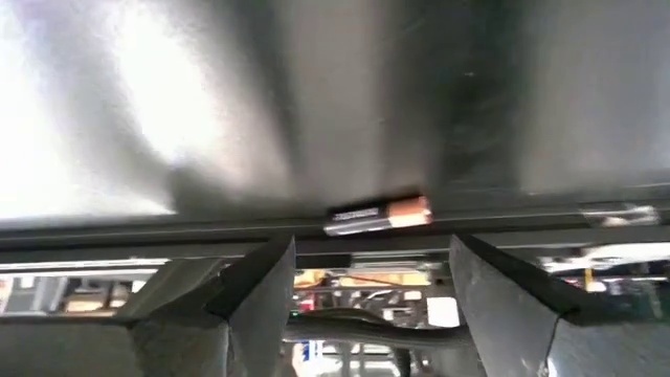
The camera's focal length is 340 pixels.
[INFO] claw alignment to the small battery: right 1.4cm and up 0.2cm
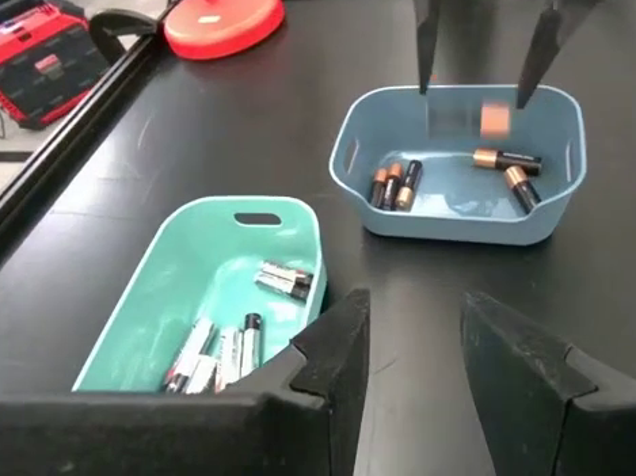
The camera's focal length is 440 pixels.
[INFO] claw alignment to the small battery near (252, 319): left 9.0cm and down 9.2cm
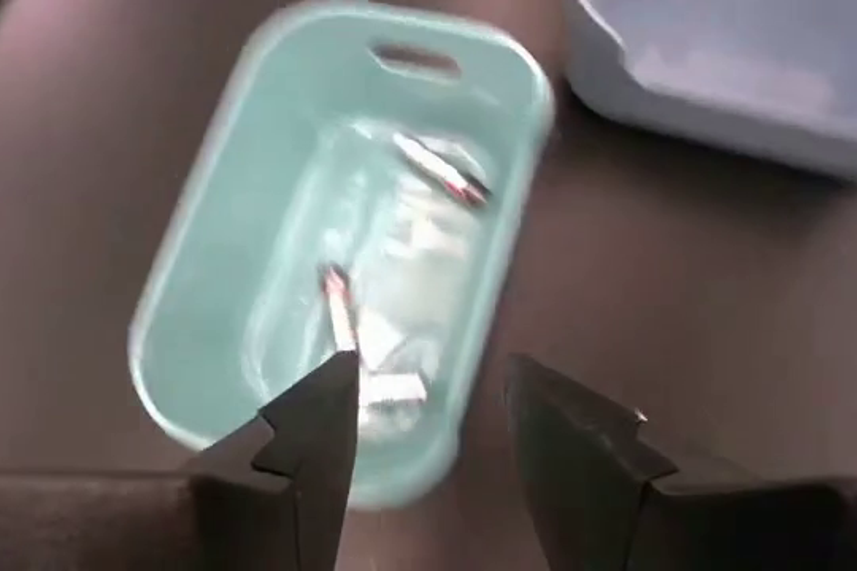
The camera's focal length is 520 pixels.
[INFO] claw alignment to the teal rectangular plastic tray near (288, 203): left 5.1cm and up 1.6cm
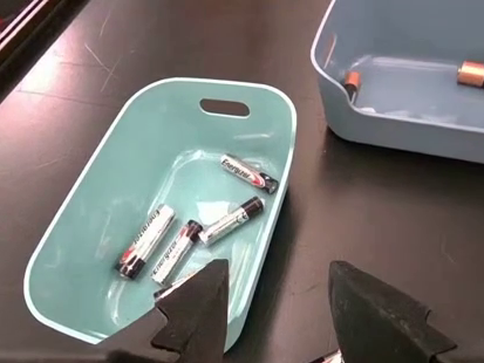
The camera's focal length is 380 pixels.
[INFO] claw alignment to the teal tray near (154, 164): left 7.0cm and up 0.2cm
